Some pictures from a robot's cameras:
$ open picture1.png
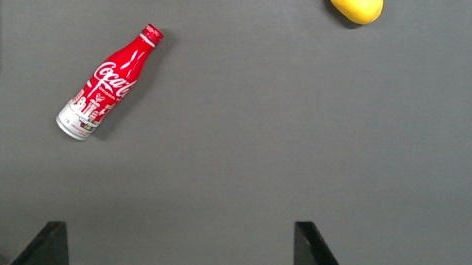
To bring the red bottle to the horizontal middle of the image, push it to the right.
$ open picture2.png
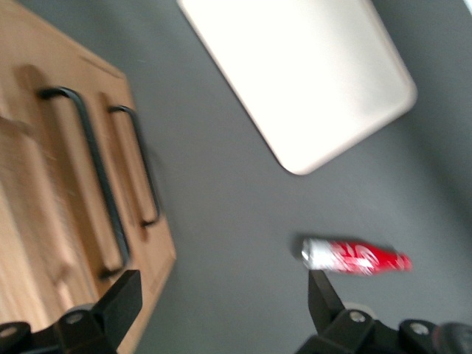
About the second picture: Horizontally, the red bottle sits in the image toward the right.
